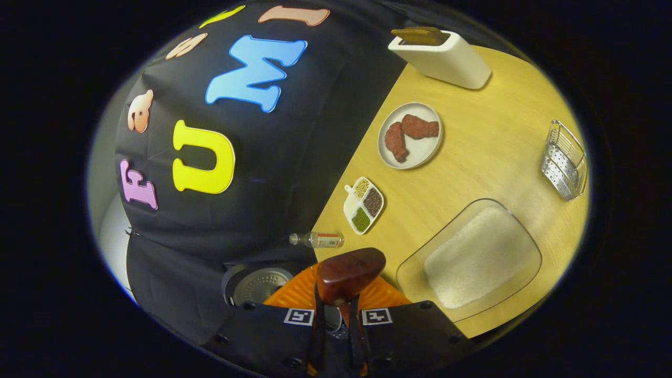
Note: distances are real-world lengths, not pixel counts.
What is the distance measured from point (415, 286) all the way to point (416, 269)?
0.161ft

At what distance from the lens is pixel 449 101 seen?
0.272 m

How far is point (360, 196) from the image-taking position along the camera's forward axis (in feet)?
1.714

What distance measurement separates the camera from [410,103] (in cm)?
34.9

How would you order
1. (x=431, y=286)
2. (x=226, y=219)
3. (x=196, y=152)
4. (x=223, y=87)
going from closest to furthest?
(x=431, y=286) < (x=223, y=87) < (x=196, y=152) < (x=226, y=219)

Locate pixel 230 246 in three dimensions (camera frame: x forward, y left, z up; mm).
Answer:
(838, 657, -373)

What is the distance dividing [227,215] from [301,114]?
0.676 meters

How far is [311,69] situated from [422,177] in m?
0.544

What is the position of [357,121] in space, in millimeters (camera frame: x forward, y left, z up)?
(602, -80, 317)

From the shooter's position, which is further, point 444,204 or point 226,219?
point 226,219

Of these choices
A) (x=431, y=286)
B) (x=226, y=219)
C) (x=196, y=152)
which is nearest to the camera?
(x=431, y=286)

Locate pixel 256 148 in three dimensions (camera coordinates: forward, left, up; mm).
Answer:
(558, 299, 190)

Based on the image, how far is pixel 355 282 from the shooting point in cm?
6.8

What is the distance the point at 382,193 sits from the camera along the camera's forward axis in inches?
18.16

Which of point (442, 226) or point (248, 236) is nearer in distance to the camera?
point (442, 226)

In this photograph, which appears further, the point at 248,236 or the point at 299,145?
the point at 248,236

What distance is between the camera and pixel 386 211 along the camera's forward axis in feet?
1.436

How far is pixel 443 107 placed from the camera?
29.1cm

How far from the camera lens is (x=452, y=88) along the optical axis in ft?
0.838

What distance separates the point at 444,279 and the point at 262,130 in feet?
2.359

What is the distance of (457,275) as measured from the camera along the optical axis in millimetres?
220

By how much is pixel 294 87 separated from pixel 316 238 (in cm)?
59.9

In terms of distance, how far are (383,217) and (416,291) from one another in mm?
242
